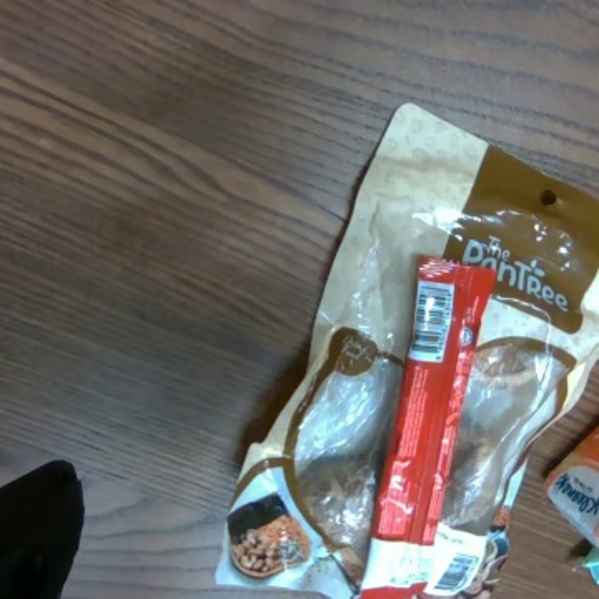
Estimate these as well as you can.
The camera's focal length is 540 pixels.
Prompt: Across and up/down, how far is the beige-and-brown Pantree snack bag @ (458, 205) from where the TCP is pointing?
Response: right 43mm; up 7mm

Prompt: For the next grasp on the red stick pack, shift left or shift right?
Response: right

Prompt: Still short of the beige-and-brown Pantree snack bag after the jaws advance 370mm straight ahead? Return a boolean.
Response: false

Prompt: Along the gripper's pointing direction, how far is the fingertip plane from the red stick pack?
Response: 97mm

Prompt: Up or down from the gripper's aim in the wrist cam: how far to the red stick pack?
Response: down 129mm

